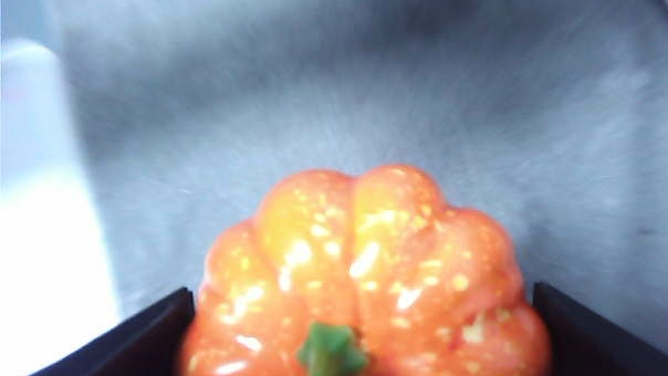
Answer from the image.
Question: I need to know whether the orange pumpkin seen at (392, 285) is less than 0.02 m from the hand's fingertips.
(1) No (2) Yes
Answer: (1)

